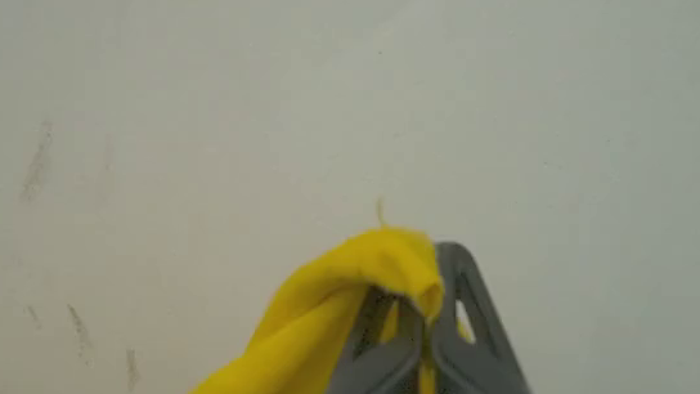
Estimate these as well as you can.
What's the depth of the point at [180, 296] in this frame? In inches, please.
8.2 inches
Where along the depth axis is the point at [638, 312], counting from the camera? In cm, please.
19.9 centimetres
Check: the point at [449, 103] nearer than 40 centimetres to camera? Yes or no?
yes
